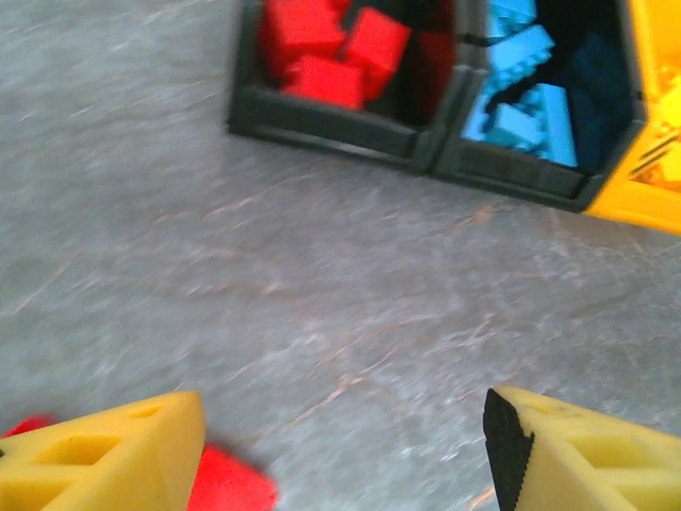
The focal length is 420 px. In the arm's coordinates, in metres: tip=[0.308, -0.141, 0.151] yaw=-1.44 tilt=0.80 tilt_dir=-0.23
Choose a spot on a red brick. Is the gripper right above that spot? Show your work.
Red brick: at (229, 483)
Where the gripper would land: (254, 393)
Error right in the picture ≈ -0.012 m
Error up in the picture ≈ -0.040 m
Picture right, in the arm's axes = (cos(yaw), sin(yaw)) = (cos(-1.44), sin(-1.44)) = (0.130, -0.991)
Picture up, in the arm's axes = (-sin(yaw), cos(yaw)) = (0.991, 0.130)
Move = error right · picture right + error up · picture up = -0.012 · (0.130, -0.991) + (-0.040) · (0.991, 0.130) = (-0.041, 0.007) m
Goal = tip + move = (0.308, -0.141) + (-0.041, 0.007) = (0.267, -0.134) m
Distance to move = √((-0.041)² + 0.007²) = 0.042 m
Lined up (within 0.02 m)? 0.042 ≥ 0.02, so no
